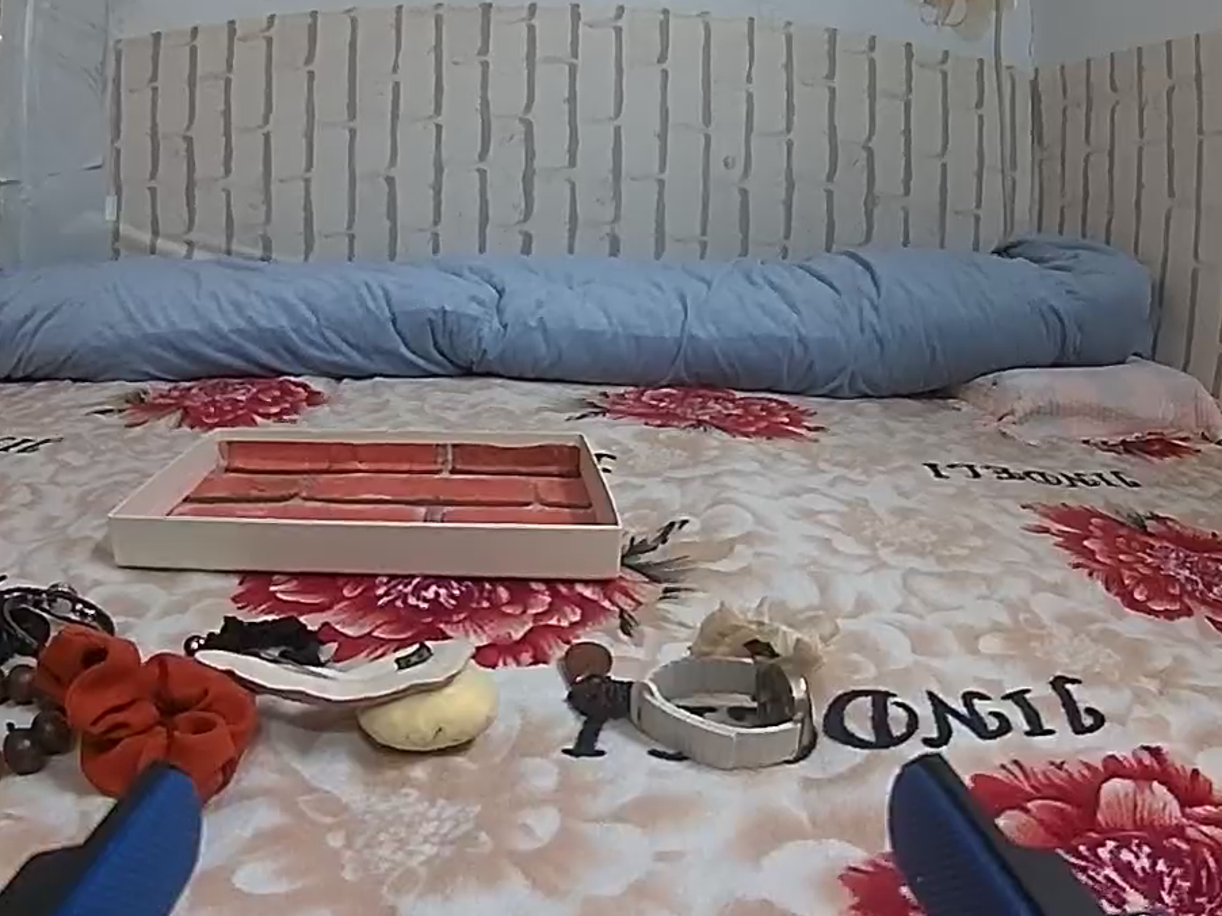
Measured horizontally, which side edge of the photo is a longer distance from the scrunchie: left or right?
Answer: right
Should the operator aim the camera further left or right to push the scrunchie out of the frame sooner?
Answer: right
